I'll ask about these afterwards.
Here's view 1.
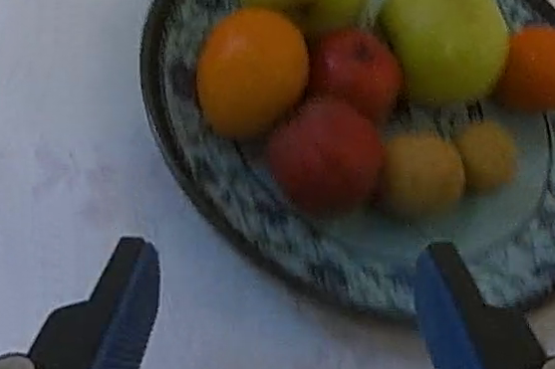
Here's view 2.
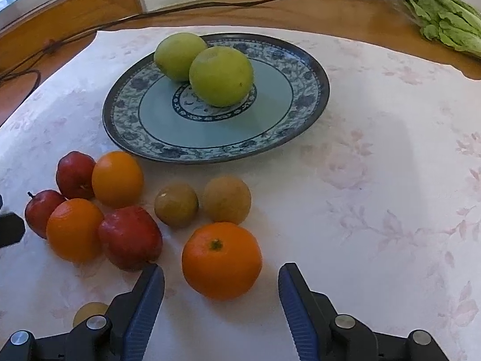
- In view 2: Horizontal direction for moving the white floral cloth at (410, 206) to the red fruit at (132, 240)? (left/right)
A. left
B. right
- A
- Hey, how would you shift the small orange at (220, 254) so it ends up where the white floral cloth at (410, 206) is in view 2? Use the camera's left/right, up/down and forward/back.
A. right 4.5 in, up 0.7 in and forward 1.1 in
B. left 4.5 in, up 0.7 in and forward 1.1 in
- A
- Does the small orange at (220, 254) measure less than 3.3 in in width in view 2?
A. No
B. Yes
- B
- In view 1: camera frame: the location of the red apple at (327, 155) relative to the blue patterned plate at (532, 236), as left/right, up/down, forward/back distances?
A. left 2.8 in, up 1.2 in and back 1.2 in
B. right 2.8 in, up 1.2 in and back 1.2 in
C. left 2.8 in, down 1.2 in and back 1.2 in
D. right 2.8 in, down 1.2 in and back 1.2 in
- A
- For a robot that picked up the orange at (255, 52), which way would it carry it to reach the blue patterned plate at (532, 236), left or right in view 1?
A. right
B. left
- A
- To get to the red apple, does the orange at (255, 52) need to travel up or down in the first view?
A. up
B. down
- B
